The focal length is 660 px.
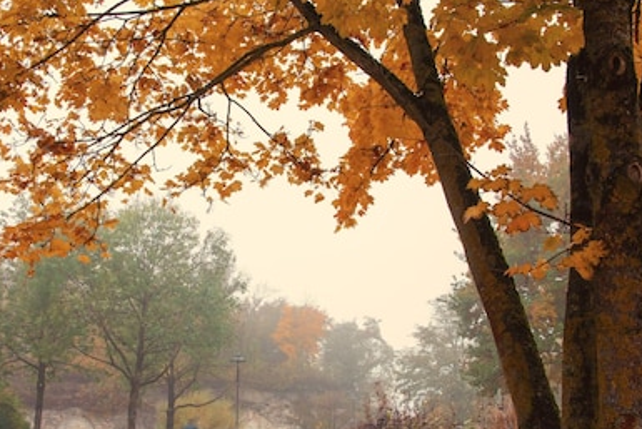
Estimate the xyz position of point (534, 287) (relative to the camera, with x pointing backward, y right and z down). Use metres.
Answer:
(-23.21, 7.40, 2.56)

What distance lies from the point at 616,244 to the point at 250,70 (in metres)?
3.49

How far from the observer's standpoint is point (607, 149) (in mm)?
3035

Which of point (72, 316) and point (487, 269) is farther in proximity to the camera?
point (72, 316)

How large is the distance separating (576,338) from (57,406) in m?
42.4

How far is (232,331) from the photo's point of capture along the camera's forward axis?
30.2 metres

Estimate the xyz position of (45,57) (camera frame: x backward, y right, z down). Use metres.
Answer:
(-4.09, -1.72, -0.98)

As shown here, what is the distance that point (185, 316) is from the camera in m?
27.5

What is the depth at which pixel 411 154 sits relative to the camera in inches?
196

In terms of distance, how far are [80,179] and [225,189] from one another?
3.95ft

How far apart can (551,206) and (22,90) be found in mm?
3176

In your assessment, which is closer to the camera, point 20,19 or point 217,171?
point 20,19

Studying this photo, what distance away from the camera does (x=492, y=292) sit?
3614mm

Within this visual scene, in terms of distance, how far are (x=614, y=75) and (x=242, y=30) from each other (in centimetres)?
270

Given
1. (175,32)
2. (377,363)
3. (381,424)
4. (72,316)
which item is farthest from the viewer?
(377,363)

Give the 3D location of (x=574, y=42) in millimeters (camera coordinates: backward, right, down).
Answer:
(-2679, 1003, -680)

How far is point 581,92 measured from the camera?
3.34m

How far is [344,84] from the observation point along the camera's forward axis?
529 cm

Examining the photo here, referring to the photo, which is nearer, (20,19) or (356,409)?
(20,19)

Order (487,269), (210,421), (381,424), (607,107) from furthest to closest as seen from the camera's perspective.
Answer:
(210,421), (381,424), (487,269), (607,107)

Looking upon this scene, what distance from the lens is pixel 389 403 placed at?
55.9 feet

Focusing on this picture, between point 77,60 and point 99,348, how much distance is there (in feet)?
94.0

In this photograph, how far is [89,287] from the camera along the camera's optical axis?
26.4m
